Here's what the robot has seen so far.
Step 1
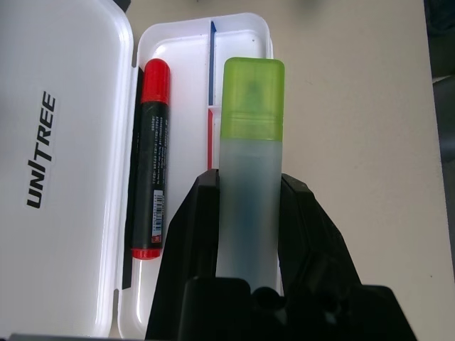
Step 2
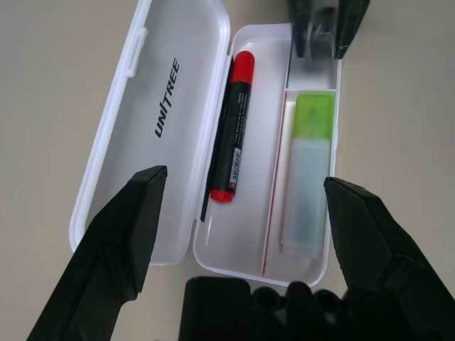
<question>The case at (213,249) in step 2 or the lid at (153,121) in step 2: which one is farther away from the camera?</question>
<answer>case</answer>
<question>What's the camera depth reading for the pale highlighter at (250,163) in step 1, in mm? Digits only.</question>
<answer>109</answer>
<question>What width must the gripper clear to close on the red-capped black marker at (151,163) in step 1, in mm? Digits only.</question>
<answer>16</answer>
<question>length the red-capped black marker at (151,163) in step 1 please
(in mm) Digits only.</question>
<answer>124</answer>
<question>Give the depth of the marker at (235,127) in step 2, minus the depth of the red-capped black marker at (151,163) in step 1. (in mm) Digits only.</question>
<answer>44</answer>
